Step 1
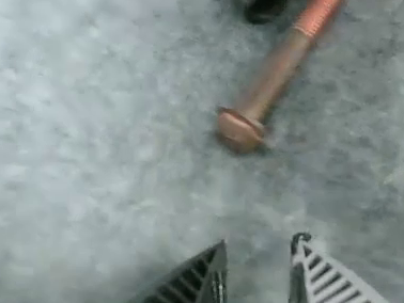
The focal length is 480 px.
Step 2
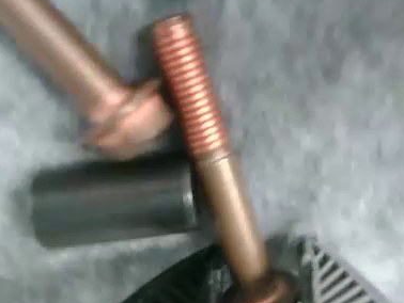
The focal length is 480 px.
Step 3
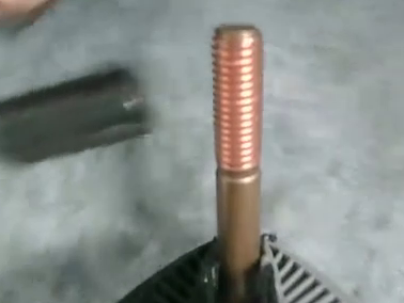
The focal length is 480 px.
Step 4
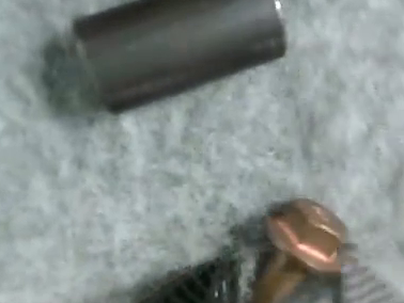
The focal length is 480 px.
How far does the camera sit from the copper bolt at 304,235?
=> Depth: 10.3 cm.
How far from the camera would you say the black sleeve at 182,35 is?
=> The camera is 8.8 cm from the black sleeve at 182,35.
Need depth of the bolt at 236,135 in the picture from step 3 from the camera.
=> I'd estimate 10.3 cm.
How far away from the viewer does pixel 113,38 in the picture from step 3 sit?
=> Somewhere near 12.4 cm.
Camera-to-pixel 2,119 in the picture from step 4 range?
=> Looks like 9.4 cm.
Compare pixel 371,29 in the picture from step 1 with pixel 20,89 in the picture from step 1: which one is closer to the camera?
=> Closer: pixel 371,29 in the picture from step 1
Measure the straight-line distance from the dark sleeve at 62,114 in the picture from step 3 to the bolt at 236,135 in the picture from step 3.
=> 5.2 cm or so.
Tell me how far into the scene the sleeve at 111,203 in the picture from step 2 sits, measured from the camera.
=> Looks like 10.3 cm.
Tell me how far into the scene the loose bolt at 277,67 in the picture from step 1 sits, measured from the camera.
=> It's roughly 16.4 cm from the lens.
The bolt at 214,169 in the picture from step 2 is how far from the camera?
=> That's 9.8 cm.
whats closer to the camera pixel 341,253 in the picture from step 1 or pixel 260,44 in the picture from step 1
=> Pixel 341,253 in the picture from step 1, by the look of it.
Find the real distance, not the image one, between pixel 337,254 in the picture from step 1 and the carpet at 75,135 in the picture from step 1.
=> Roughly 10.6 cm.
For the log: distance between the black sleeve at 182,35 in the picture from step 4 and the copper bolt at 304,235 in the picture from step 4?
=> About 4.9 cm, straight-line.
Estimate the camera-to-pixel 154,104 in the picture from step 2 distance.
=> Somewhere near 9.7 cm.
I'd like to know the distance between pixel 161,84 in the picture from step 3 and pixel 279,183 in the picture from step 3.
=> Around 4.6 cm.
